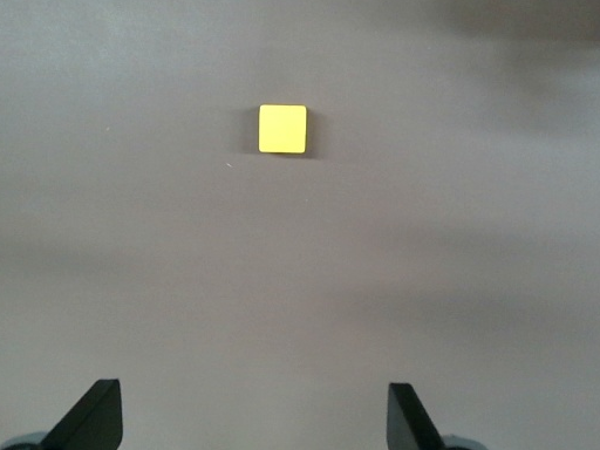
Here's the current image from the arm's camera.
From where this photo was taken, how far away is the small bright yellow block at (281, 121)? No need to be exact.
49 cm
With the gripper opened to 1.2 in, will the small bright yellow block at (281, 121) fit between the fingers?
nope
